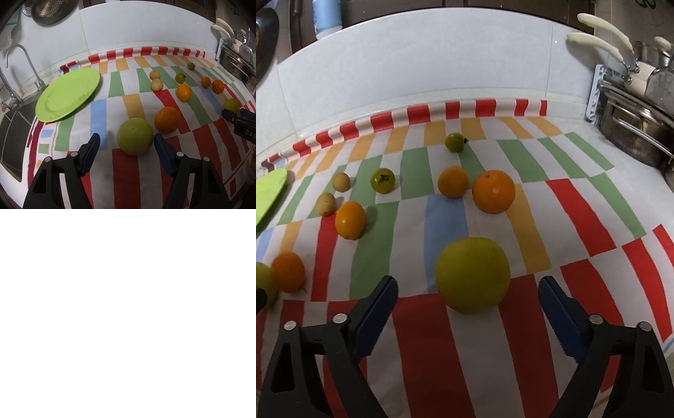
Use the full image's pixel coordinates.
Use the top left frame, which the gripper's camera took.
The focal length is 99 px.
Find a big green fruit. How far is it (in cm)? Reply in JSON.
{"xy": [135, 136], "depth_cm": 10.3}
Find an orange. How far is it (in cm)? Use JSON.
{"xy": [167, 120], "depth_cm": 12.6}
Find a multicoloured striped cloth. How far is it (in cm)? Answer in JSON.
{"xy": [131, 104], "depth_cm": 19.1}
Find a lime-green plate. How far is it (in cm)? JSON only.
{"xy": [67, 95], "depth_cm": 23.4}
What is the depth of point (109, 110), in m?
0.188
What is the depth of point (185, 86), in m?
0.172
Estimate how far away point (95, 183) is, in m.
0.105
